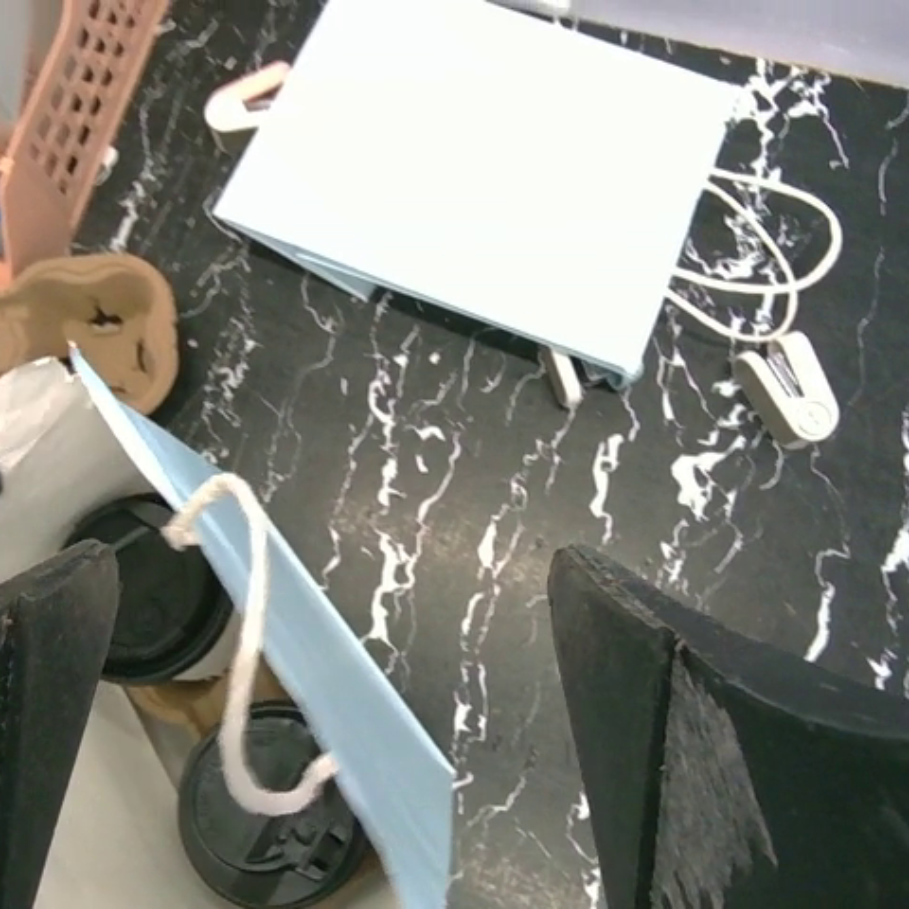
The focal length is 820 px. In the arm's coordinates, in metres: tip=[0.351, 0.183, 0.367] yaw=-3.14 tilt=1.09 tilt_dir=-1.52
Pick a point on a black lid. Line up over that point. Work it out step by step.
Black lid: at (171, 620)
Where the gripper would land: (406, 619)
Gap right in the picture: about -0.096 m
Gap up in the picture: about -0.004 m
Picture right, in the arm's axes = (cos(yaw), sin(yaw)) = (cos(-3.14), sin(-3.14)) = (-1.000, -0.002)
Picture up, in the arm's axes = (-sin(yaw), cos(yaw)) = (0.002, -1.000)
Move = gap right * picture right + gap up * picture up = -0.096 * (-1.000, -0.002) + (-0.004) * (0.002, -1.000) = (0.096, 0.004) m
Target = tip + move = (0.351, 0.183) + (0.096, 0.004) = (0.447, 0.187) m
Length of the move = sqrt(0.096^2 + 0.004^2) = 0.096 m
Lined up already (within 0.02 m)? 0.096 >= 0.02, so no
